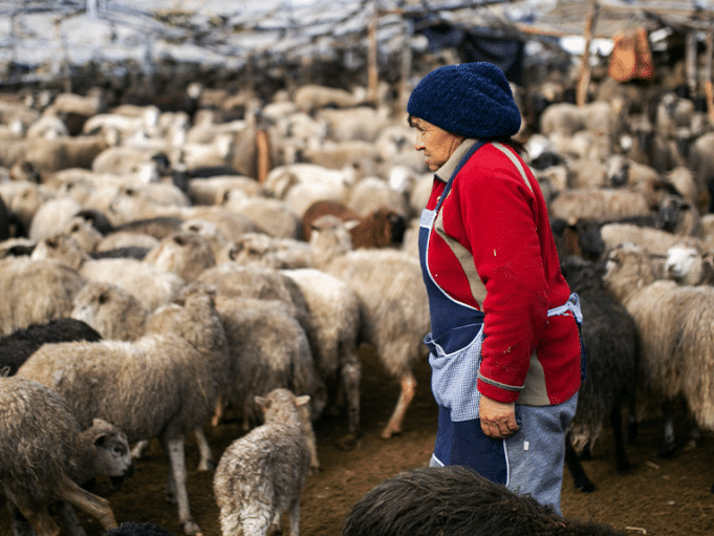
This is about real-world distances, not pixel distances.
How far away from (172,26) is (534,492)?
69.7 feet

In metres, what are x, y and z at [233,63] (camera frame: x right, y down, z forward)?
(-5.02, -8.28, 28.24)

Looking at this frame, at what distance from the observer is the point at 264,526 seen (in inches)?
142

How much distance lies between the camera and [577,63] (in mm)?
24839

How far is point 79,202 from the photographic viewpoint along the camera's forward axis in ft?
32.5

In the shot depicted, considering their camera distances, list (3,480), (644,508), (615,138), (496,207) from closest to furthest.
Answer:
(496,207), (3,480), (644,508), (615,138)

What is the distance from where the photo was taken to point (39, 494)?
3424mm

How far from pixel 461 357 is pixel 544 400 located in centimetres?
28

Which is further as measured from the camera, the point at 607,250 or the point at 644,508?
the point at 607,250

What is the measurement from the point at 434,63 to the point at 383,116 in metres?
9.15

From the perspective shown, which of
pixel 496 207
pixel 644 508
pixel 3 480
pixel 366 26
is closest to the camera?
pixel 496 207

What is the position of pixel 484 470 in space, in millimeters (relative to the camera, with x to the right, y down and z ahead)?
(420, 668, 2345)

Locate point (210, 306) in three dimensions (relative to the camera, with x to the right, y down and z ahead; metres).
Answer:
(-1.03, 0.27, 4.86)

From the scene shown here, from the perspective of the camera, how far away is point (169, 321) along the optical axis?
476 centimetres

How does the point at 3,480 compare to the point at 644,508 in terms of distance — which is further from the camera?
the point at 644,508

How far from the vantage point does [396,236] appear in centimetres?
881

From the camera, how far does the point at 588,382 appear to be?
15.3 feet

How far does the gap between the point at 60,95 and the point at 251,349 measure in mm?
20270

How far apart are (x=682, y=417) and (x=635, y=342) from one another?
136 centimetres

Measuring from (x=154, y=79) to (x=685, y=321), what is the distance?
986 inches

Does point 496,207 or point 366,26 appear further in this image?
point 366,26

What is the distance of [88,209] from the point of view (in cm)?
904

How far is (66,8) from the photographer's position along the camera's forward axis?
18290mm
